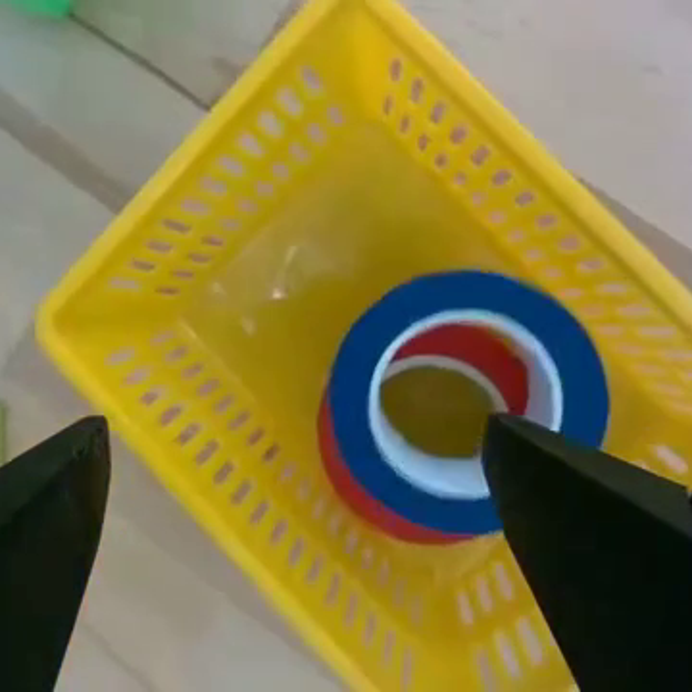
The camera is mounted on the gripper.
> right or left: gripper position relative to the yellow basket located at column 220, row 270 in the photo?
Right.
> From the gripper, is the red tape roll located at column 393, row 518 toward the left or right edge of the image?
Right.
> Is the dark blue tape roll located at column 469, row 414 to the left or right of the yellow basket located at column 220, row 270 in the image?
Right.
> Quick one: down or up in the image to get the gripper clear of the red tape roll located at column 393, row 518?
Up.
